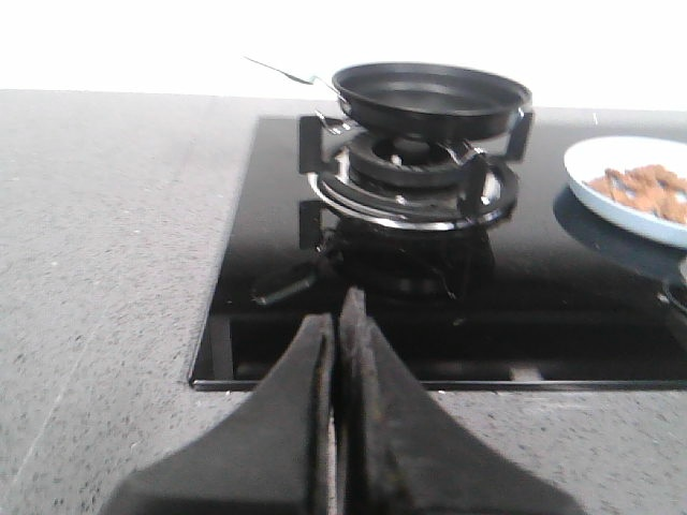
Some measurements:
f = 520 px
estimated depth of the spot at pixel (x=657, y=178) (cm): 47.5
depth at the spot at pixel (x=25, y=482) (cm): 21.7
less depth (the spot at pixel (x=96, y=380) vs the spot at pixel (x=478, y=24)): spot at pixel (x=96, y=380)
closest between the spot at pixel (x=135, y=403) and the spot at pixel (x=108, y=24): spot at pixel (x=135, y=403)
